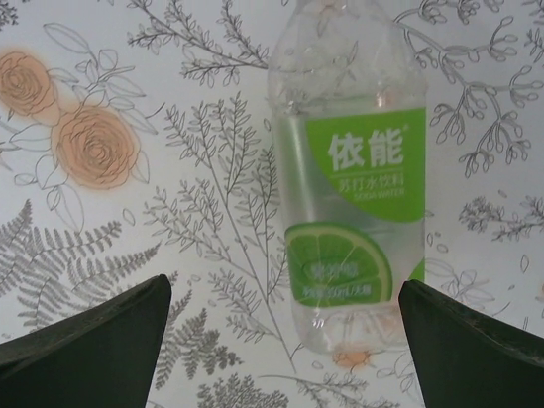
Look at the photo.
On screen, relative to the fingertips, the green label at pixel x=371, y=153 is higher.
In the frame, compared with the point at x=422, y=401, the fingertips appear higher.
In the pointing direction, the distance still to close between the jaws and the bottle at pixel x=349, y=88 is 8.8 cm.
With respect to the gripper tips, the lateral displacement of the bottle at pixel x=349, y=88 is 3.0 cm right.
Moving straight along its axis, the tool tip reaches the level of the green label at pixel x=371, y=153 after 2.7 cm.
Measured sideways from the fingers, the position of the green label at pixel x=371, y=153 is 3.0 cm right.
